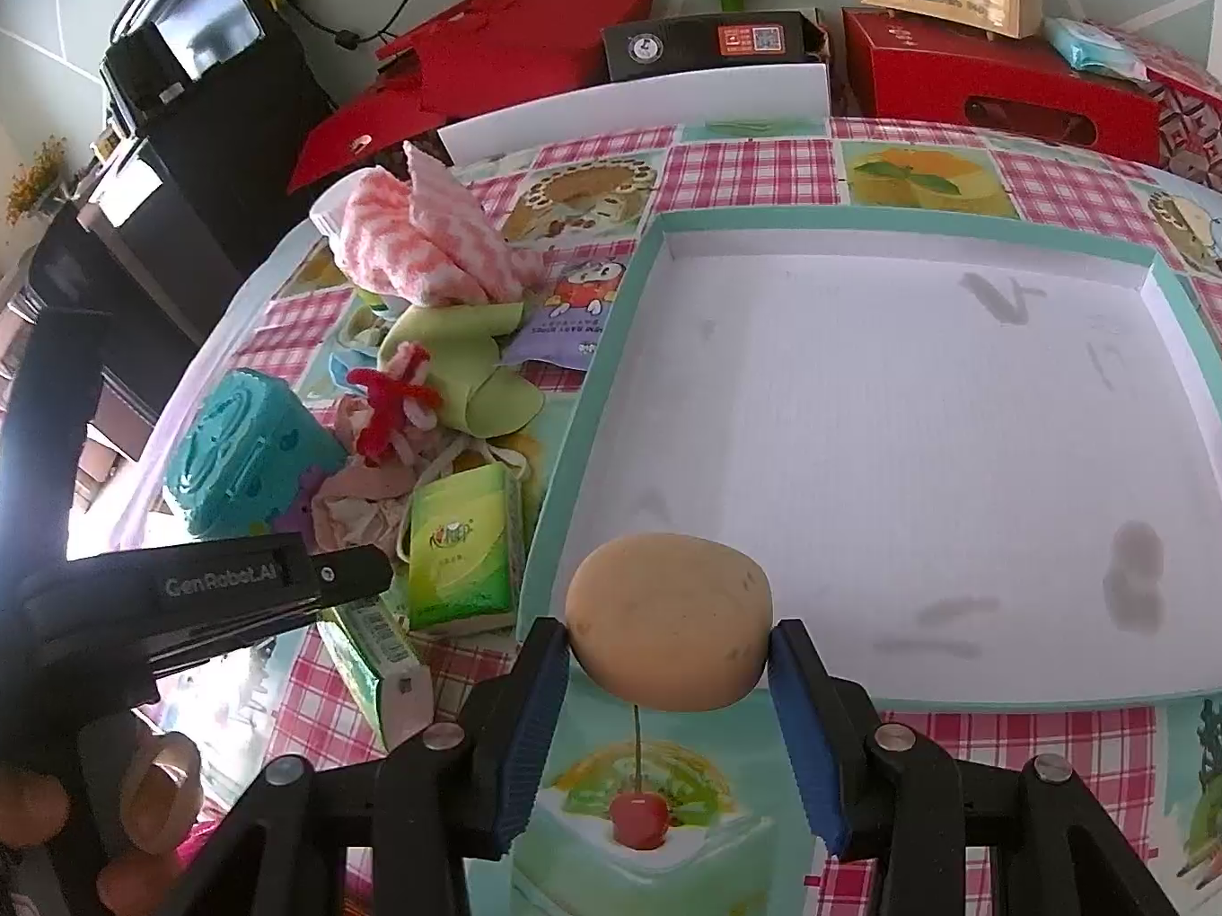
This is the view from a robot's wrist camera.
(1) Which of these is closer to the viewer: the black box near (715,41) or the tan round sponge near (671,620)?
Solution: tan round sponge
